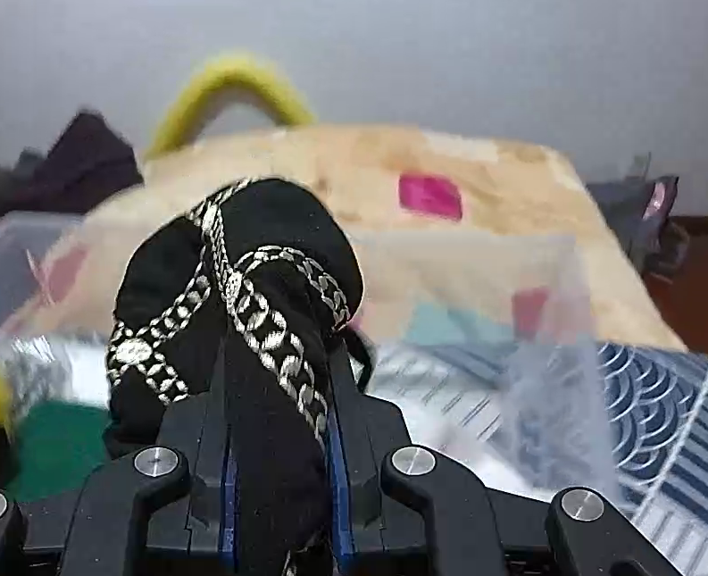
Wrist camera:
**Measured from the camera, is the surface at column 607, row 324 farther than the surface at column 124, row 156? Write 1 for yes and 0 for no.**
0

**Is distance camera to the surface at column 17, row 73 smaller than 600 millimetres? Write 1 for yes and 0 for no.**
0

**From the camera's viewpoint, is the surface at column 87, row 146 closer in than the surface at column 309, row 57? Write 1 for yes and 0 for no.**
1

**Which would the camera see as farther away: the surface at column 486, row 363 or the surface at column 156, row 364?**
The surface at column 486, row 363.

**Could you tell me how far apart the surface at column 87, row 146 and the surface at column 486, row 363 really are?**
751 millimetres.

